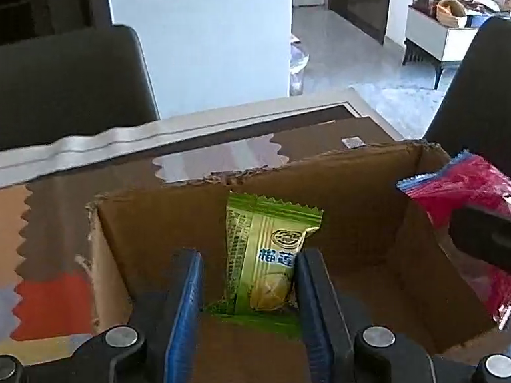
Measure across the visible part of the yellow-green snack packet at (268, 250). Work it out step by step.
Real size: about 3.7 cm
Edge pixels: (258, 316), (276, 200)
Size in the image = sqrt((276 - 258)^2 + (316 - 200)^2) = 117 px
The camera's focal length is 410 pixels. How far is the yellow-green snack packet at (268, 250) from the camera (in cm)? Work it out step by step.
Distance from the camera = focal length * real size / size in the image = 410 * 3.7 / 117 = 13.0 cm
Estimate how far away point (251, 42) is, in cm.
136.9
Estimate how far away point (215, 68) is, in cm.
138.1
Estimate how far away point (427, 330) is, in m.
0.294
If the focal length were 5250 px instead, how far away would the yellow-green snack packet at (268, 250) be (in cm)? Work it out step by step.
Distance from the camera = focal length * real size / size in the image = 5250 * 3.7 / 117 = 166.0 cm
